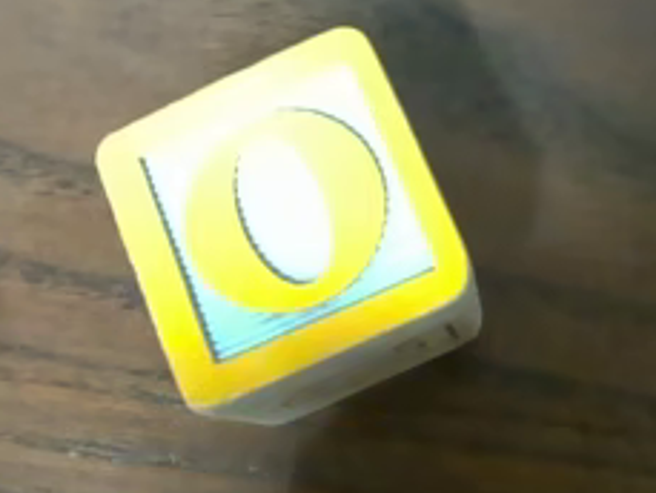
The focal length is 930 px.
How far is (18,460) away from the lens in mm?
120

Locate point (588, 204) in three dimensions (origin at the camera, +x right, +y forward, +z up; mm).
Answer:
(32, 113, 5)

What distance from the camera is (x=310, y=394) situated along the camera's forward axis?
0.101 metres

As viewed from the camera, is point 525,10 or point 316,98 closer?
point 316,98

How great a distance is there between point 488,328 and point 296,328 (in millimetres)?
34

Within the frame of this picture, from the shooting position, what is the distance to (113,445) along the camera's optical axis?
0.118 metres

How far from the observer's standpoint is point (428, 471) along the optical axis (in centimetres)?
10.9

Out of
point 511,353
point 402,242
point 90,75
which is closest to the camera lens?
point 402,242

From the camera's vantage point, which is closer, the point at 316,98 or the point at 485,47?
the point at 316,98

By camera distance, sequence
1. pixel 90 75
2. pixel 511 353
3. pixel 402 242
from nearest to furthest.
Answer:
pixel 402 242 → pixel 511 353 → pixel 90 75

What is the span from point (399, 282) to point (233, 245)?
1.6cm

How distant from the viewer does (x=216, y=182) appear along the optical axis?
91 millimetres

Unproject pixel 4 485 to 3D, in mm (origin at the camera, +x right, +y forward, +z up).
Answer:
(-41, 120, -31)

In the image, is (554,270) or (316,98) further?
(554,270)

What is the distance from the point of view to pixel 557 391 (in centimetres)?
10.9

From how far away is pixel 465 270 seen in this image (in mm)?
85

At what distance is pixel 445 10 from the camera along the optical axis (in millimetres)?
123

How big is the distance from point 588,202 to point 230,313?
1.97 inches

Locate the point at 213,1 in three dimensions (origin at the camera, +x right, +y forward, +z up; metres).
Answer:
(-0.015, 0.130, 0.033)

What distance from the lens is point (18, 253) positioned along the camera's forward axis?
127mm

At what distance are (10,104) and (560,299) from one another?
0.080 meters

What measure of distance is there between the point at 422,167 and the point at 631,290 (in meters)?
0.038
